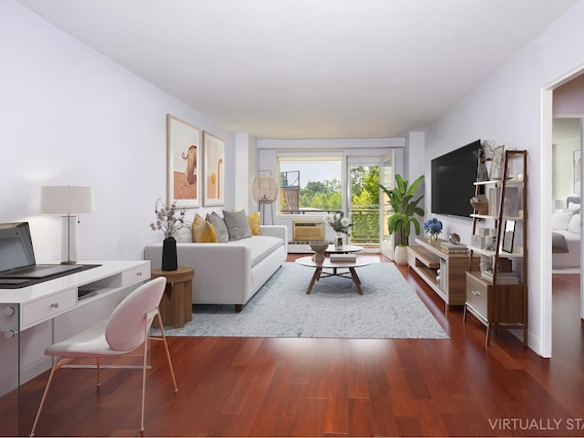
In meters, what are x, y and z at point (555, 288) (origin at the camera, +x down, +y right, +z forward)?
(0.94, 3.56, 5.63)

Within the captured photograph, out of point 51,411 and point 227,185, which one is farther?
point 227,185

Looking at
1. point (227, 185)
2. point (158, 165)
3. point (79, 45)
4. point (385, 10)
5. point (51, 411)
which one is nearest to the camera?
point (51, 411)

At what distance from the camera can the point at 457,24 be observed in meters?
3.01

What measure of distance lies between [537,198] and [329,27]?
2043 mm

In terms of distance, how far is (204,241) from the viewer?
500 centimetres

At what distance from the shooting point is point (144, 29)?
3.16 meters

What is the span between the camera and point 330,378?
2.74 meters

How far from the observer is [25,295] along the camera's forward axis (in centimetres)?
202

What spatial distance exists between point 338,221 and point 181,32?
3.30m

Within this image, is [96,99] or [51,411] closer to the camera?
[51,411]

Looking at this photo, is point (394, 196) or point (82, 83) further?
point (394, 196)

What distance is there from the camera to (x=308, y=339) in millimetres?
3523

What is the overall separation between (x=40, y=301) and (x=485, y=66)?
159 inches

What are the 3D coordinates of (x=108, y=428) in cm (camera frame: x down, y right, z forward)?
(107, -94, 219)

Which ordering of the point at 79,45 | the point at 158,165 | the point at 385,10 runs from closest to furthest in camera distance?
1. the point at 385,10
2. the point at 79,45
3. the point at 158,165

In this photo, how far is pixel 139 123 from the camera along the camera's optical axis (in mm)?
4356

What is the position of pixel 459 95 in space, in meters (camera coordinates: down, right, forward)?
(-1.49, 2.01, 5.05)

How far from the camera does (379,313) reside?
429 cm

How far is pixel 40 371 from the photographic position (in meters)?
2.98

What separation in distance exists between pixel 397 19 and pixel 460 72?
1.54 m

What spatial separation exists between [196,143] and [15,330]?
431 centimetres

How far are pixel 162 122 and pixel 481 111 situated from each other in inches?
140
